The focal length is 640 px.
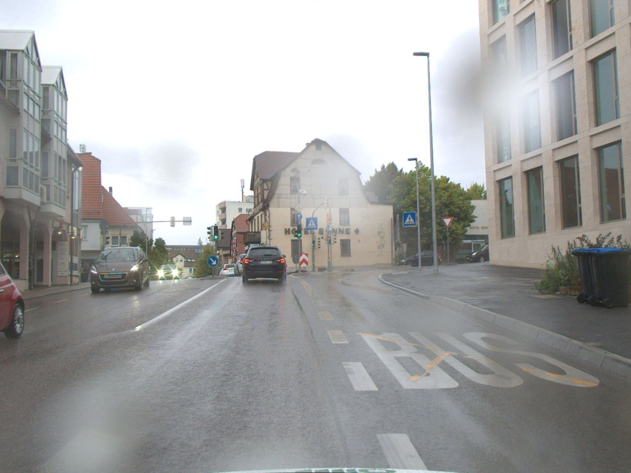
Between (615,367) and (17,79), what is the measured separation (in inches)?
933

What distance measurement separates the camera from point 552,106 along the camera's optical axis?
31.0 metres

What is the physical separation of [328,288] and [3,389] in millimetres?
33065

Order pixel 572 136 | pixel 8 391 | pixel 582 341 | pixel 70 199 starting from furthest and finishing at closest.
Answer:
pixel 70 199
pixel 572 136
pixel 582 341
pixel 8 391

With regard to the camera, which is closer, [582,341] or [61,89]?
[582,341]

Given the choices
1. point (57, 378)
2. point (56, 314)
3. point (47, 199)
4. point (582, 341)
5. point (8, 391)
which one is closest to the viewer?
point (8, 391)

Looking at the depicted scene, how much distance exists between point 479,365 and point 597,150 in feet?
76.9

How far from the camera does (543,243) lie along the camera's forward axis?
31.6 meters

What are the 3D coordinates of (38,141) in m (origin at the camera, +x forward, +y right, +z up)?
(25.95, -11.30, 3.70)

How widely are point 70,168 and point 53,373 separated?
27597 millimetres

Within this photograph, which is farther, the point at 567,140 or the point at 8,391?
the point at 567,140

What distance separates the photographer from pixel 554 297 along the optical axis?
14879 mm

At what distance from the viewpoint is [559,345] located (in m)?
9.07

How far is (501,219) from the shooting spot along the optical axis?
35.9 m

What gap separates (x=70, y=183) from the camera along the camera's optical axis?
33.1 meters

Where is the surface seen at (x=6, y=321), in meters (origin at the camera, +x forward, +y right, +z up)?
(10.20, -4.96, -1.30)

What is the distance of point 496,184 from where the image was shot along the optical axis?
1418 inches

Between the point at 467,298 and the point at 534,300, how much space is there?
5.21ft

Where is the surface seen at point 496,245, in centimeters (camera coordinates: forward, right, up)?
(3591, 1020, -49)

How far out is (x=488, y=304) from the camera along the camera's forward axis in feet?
43.4

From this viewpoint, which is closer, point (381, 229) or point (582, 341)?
point (582, 341)

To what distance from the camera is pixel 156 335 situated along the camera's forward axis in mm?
10636

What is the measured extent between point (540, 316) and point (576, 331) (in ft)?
6.52
